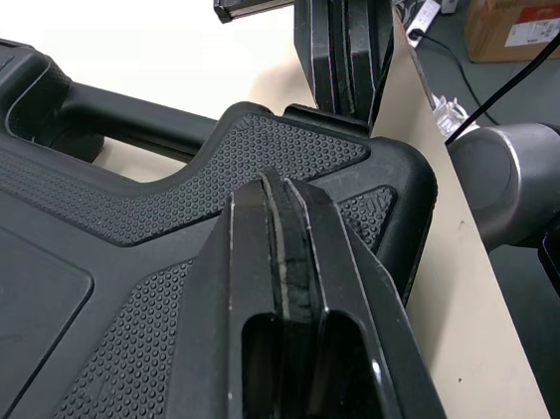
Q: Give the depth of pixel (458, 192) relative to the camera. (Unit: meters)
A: 0.158m
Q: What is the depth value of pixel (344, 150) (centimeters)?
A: 10.8cm
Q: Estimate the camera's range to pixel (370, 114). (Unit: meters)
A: 0.131m
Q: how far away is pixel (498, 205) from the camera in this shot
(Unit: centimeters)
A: 27.0cm
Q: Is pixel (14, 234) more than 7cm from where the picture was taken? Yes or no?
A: yes
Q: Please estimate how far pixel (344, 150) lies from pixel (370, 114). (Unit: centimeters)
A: 3.0cm
